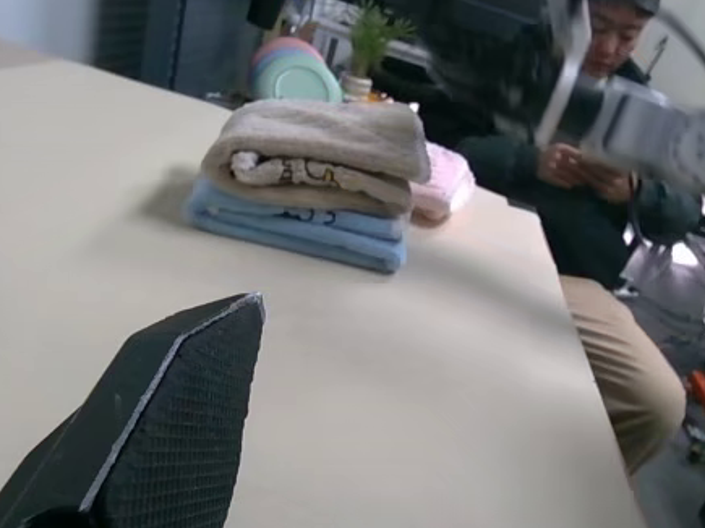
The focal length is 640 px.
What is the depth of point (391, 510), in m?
0.257
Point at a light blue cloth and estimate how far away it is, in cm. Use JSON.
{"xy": [346, 237], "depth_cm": 47.4}
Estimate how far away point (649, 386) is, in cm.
96.9
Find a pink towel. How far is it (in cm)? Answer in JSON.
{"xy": [446, 193], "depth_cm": 62.1}
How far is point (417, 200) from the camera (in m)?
0.616
